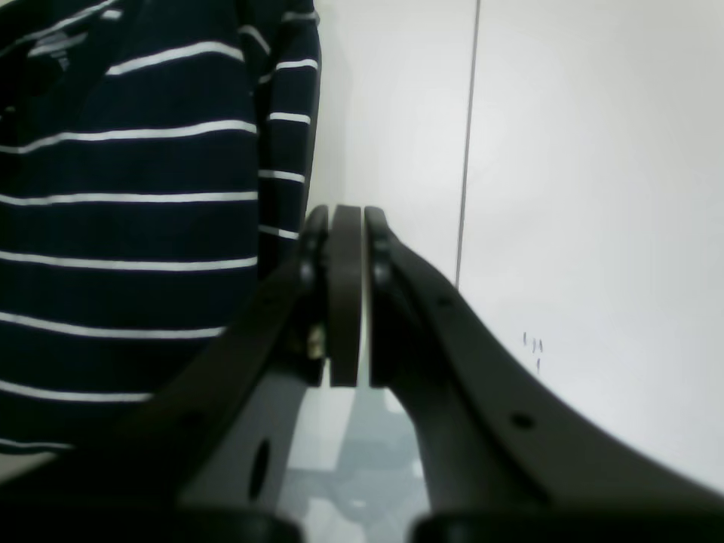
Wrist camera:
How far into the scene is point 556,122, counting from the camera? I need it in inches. about 7.0 inches
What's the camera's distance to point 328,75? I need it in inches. about 7.8 inches
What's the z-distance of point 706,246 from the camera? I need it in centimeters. about 16.8 centimeters
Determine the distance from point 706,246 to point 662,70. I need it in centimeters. about 7.4 centimeters
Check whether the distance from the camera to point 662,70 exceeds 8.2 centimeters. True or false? true
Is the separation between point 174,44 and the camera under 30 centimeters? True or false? true
